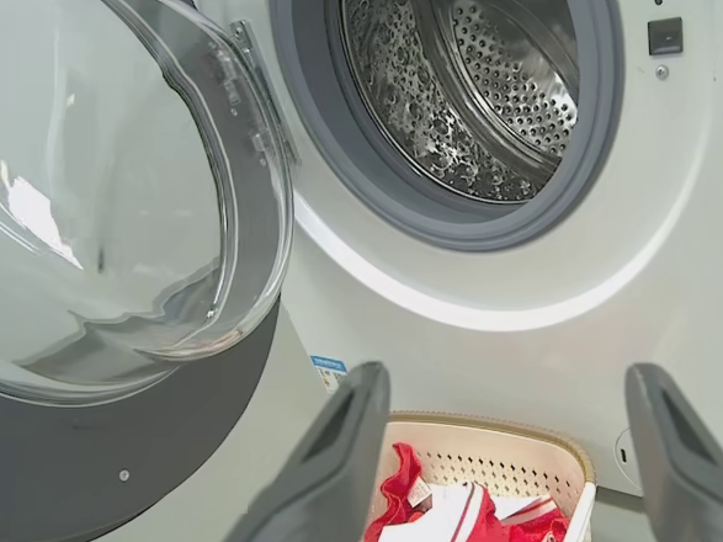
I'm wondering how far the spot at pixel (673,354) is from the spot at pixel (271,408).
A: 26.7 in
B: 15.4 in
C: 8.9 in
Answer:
A
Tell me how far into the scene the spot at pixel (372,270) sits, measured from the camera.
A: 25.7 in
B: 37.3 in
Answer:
A
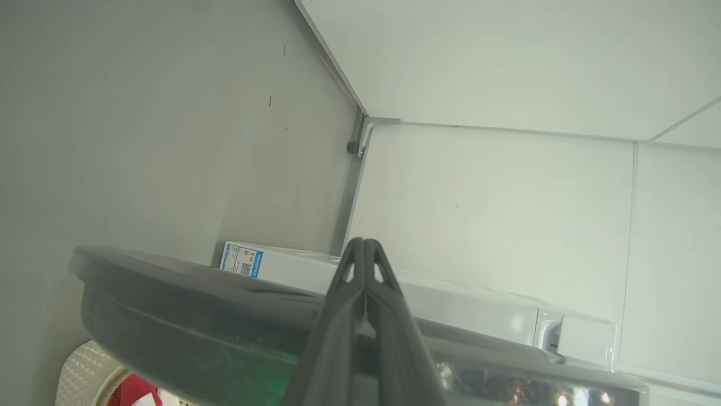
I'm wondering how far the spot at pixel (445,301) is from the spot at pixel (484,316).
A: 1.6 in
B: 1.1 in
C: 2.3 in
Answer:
C
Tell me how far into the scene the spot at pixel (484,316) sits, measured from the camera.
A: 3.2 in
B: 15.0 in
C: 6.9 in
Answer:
B
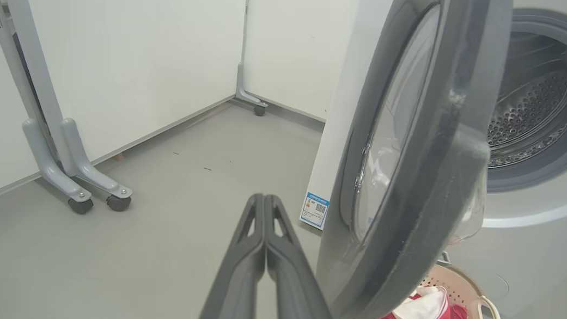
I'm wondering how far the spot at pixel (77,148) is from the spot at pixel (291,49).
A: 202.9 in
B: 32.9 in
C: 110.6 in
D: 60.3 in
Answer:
B
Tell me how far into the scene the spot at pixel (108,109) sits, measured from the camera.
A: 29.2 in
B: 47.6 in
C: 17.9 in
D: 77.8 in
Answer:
A
